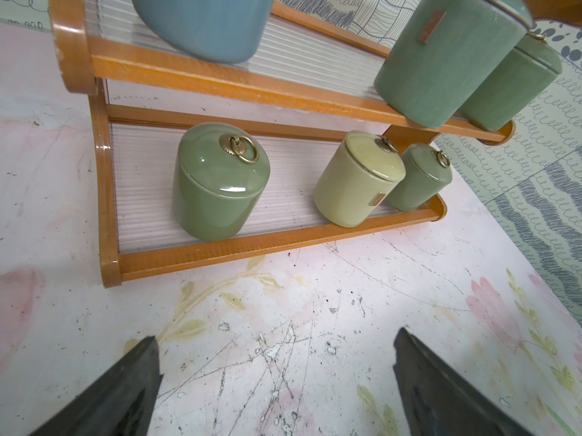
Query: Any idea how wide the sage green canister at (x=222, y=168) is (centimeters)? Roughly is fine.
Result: around 7 centimeters
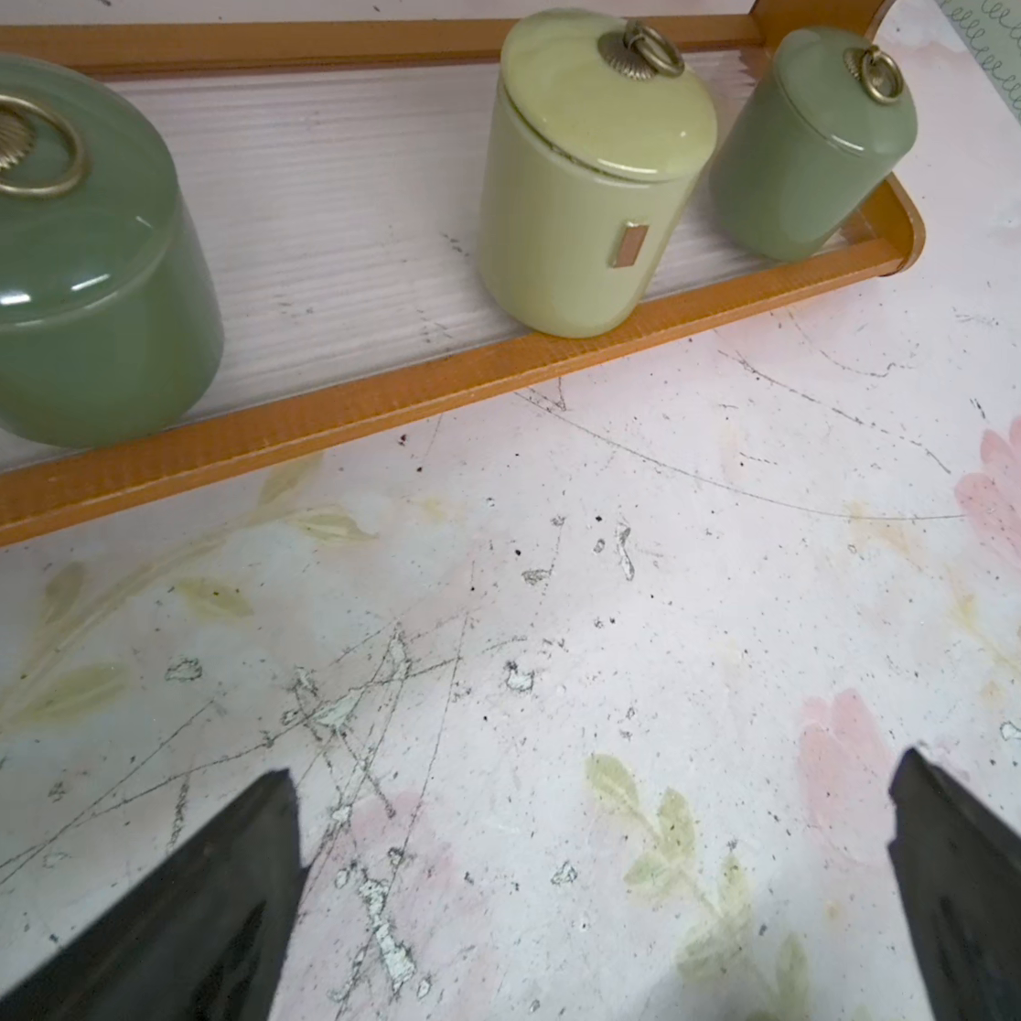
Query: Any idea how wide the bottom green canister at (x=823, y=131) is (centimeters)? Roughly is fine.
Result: around 7 centimeters
